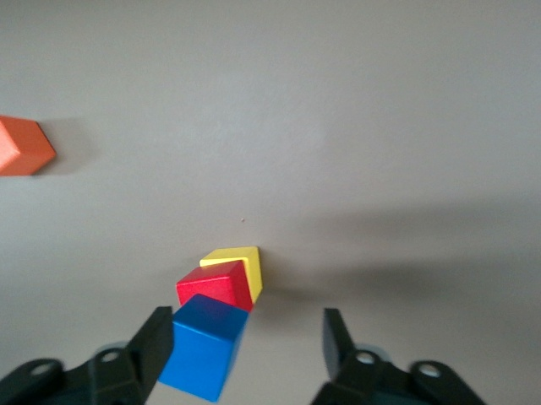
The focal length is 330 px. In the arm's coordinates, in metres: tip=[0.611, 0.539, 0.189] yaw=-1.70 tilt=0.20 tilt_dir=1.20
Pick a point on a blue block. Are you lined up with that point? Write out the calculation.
Blue block: at (207, 325)
Spot straight below the gripper: (294, 246)
Offset right in the picture ≈ -0.039 m
Offset up in the picture ≈ -0.021 m
Picture right, in the arm's axes = (cos(yaw), sin(yaw)) = (cos(-1.70), sin(-1.70)) = (-0.129, -0.992)
Picture up, in the arm's axes = (-sin(yaw), cos(yaw)) = (0.992, -0.129)
Move = offset right × picture right + offset up × picture up = -0.039 × (-0.129, -0.992) + (-0.021) × (0.992, -0.129) = (-0.016, 0.041) m
Goal = tip + move = (0.611, 0.539) + (-0.016, 0.041) = (0.595, 0.580) m
Length of the move = √((-0.016)² + 0.041²) = 0.044 m
Lined up (within 0.02 m)? 0.044 ≥ 0.02, so no
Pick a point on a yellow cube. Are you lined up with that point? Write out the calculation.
Yellow cube: at (248, 253)
Spot straight below the gripper: (294, 246)
Offset right in the picture ≈ -0.043 m
Offset up in the picture ≈ -0.003 m
Picture right, in the arm's axes = (cos(yaw), sin(yaw)) = (cos(-1.70), sin(-1.70)) = (-0.129, -0.992)
Picture up, in the arm's axes = (-sin(yaw), cos(yaw)) = (0.992, -0.129)
Move = offset right × picture right + offset up × picture up = -0.043 × (-0.129, -0.992) + (-0.003) × (0.992, -0.129) = (0.003, 0.043) m
Goal = tip + move = (0.611, 0.539) + (0.003, 0.043) = (0.614, 0.582) m
Length of the move = √(0.003² + 0.043²) = 0.043 m
Lined up (within 0.02 m)? 0.043 ≥ 0.02, so no
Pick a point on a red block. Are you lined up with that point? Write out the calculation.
Red block: at (222, 282)
Spot straight below the gripper: (294, 246)
Offset right in the picture ≈ -0.045 m
Offset up in the picture ≈ -0.009 m
Picture right, in the arm's axes = (cos(yaw), sin(yaw)) = (cos(-1.70), sin(-1.70)) = (-0.129, -0.992)
Picture up, in the arm's axes = (-sin(yaw), cos(yaw)) = (0.992, -0.129)
Move = offset right × picture right + offset up × picture up = -0.045 × (-0.129, -0.992) + (-0.009) × (0.992, -0.129) = (-0.003, 0.046) m
Goal = tip + move = (0.611, 0.539) + (-0.003, 0.046) = (0.608, 0.585) m
Length of the move = √((-0.003)² + 0.046²) = 0.046 m
Lined up (within 0.02 m)? 0.046 ≥ 0.02, so no
